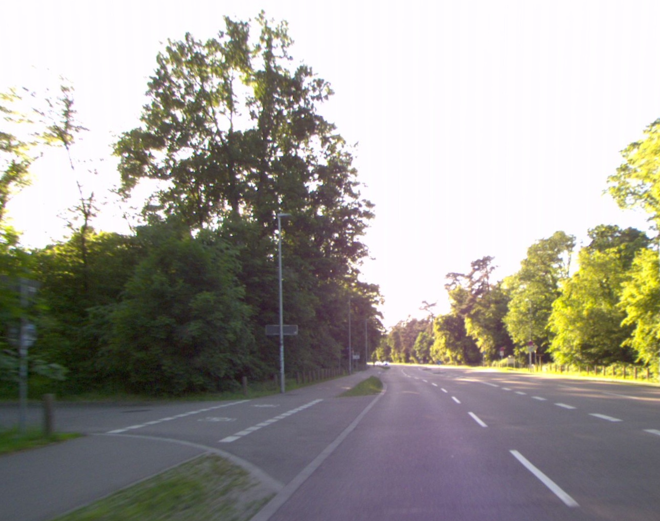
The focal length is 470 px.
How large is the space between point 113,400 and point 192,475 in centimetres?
1404

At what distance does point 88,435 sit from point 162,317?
9.42 metres

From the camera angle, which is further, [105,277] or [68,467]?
[105,277]

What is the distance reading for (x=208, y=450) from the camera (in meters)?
8.80

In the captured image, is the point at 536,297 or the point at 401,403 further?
the point at 536,297

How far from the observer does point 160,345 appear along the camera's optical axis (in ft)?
68.7

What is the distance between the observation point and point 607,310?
110 ft

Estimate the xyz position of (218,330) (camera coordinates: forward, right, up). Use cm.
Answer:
(2173, -472, -322)

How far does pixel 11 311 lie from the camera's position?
9.74 m

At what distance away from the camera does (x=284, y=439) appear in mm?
9709

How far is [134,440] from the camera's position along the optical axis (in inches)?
394

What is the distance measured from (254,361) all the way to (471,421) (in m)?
14.7

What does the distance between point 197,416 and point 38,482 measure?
6938 mm

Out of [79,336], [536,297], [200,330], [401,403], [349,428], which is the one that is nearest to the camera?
[349,428]

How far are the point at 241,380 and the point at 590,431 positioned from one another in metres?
18.7

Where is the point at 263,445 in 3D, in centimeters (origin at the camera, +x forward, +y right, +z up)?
(916, -131, -364)

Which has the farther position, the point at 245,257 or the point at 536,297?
the point at 536,297

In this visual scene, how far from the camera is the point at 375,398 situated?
64.0ft

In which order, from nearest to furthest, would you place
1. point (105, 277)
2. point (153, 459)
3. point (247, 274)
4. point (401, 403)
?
point (153, 459)
point (401, 403)
point (105, 277)
point (247, 274)

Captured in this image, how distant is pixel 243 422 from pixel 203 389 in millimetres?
8725

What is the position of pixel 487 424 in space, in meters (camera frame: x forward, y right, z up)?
(10.06, 3.67, -3.79)

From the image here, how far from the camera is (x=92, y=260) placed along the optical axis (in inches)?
1010

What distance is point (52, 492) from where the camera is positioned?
629cm
